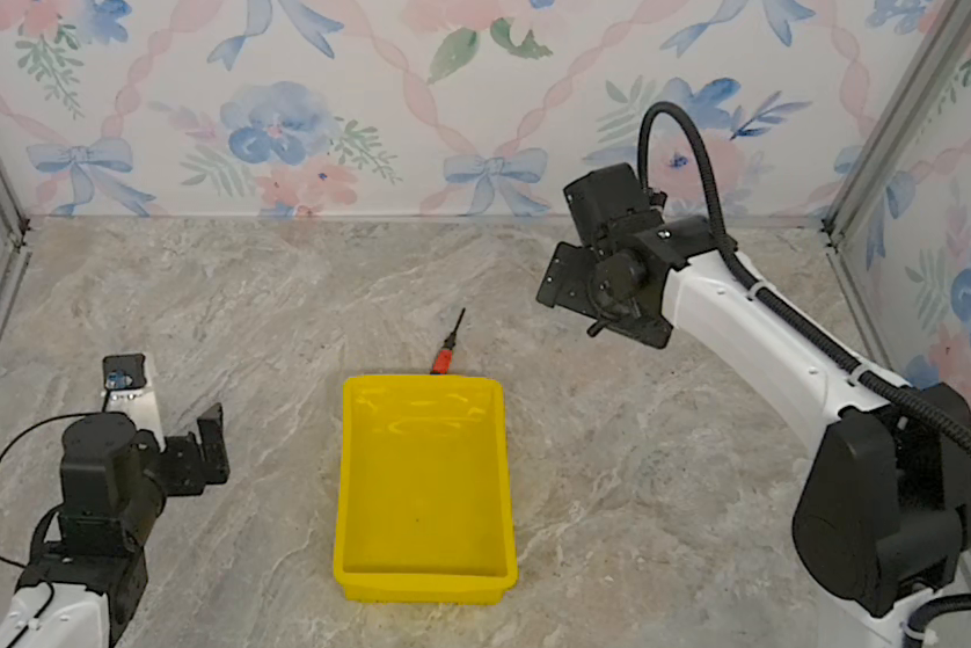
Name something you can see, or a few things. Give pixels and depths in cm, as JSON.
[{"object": "yellow plastic bin", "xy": [424, 504], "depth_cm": 95.5}]
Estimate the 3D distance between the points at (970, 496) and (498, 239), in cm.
73.4
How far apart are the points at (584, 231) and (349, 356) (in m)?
0.401
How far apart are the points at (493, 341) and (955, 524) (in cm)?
60.4
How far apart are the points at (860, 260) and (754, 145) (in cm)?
24.3
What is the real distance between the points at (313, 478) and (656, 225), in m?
0.471
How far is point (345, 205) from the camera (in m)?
1.244
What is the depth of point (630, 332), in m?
0.854
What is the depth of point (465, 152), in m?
1.175
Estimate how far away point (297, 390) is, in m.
1.053
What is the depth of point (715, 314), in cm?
63.3
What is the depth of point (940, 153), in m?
1.055
